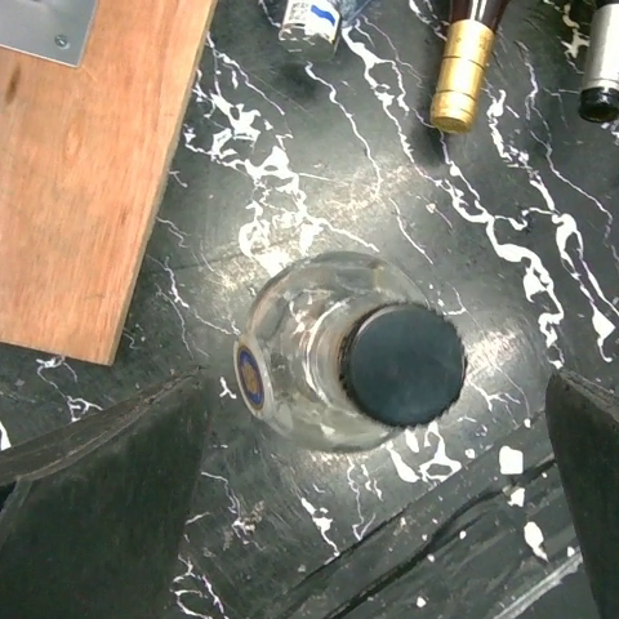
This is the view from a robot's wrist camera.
Query: When rendering a z-buffer whose values increase with distance from the camera, which has the smaller value, the black cap at 402,355 or the bottle at 455,103?
Result: The black cap.
Query: In a coordinate system for this image where y increases upward, would the bottle at 455,103 get a lower y value than the black cap at 402,355?
Result: No.
